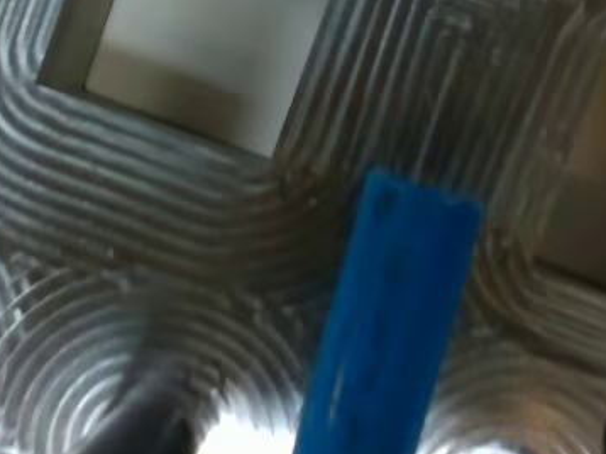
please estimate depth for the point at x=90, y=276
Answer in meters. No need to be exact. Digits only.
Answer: 0.17
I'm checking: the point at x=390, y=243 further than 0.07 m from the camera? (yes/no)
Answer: Yes
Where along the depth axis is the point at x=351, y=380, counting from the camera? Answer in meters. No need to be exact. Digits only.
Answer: 0.15
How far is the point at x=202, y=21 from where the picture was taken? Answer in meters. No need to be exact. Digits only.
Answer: 0.18
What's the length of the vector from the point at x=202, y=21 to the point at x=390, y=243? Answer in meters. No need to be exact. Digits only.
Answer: 0.06
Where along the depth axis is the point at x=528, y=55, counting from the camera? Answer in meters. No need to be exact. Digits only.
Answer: 0.16
